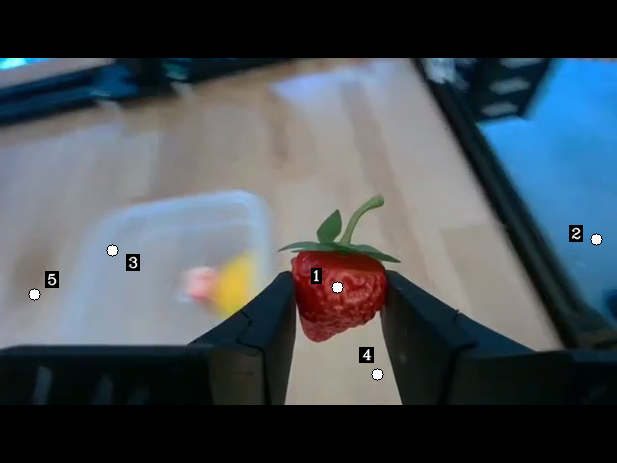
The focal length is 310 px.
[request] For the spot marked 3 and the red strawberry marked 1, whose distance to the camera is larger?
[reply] spot marked 3
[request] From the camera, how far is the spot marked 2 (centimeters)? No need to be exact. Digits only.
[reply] 89
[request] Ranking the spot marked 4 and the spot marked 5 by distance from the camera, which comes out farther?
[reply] spot marked 5
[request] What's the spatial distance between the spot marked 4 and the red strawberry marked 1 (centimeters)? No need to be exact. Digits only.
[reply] 17
